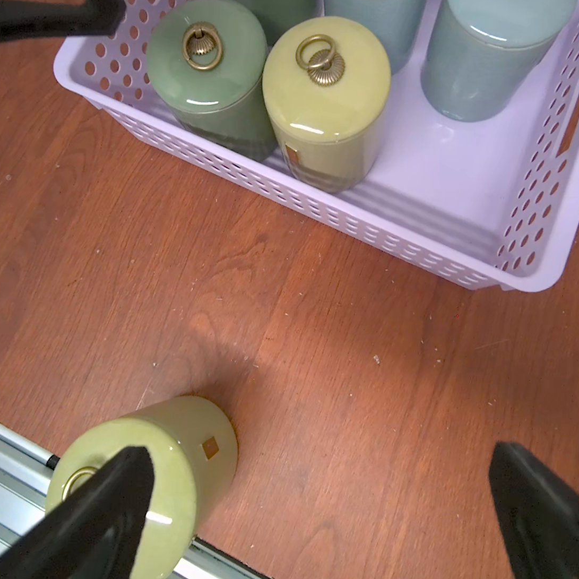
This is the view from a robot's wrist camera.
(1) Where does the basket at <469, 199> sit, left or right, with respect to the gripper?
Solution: Right.
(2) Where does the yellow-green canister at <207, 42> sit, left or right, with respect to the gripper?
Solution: Left.
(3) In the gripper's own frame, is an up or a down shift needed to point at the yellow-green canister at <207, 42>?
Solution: Up.
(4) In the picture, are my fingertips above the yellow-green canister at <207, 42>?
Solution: Nope.
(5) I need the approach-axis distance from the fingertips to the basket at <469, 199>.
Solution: 21.5 cm.
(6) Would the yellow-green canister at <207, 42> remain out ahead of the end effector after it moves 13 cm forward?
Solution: Yep.
